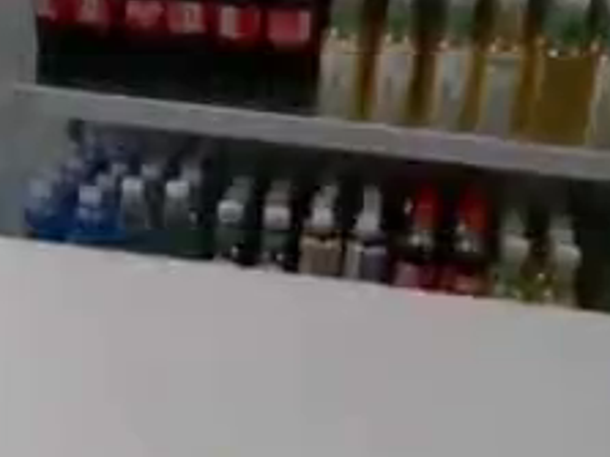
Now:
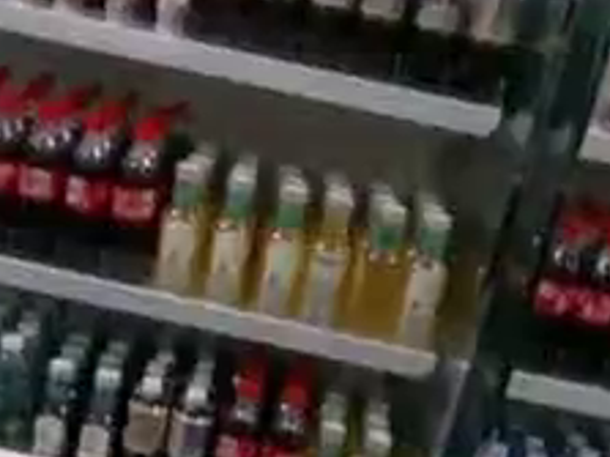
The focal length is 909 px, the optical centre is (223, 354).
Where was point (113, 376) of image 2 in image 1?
[281, 213]
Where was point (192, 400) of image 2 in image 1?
[365, 229]
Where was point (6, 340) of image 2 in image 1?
[171, 188]
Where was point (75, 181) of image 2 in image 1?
[226, 11]
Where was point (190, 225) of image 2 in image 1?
[350, 43]
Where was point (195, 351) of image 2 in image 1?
[361, 180]
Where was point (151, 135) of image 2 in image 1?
out of view
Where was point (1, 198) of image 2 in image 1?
[152, 38]
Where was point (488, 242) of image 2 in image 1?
out of view
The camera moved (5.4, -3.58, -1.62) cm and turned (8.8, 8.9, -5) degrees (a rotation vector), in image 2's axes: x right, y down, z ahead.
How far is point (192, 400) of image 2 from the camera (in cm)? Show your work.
Match in image 1: (365, 229)
Lens distortion: small
Without the rotation = (365, 229) rotated by (-8.8, -8.9, 5) degrees = (226, 377)
Parallax in x = 226 − 192 = 34 px
Pixels from centre = 226 − 223 = 3 px
Depth = (focal length × move right − pixels from centre × move ahead) ÷ parallax = (909 × 5.4 − 3 × (-1.62)) ÷ 34 = (4908.6 − (-4.86)) ÷ 34 = 4913.46 ÷ 34 = 144.5 cm
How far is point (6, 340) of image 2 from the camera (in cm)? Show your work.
Match in image 1: (171, 188)
Lens distortion: small
Without the rotation = (171, 188) rotated by (-8.8, -8.9, 5) degrees = (38, 318)
Parallax in x = 38 − 6 = 32 px
Pixels from centre = 38 − 223 = -185 px
Depth = (focal length × move right − pixels from centre × move ahead) ÷ parallax = (909 × 5.4 − (-185) × (-1.62)) ÷ 32 = (4908.6 − 299.7) ÷ 32 = 4608.9 ÷ 32 = 144.0 cm
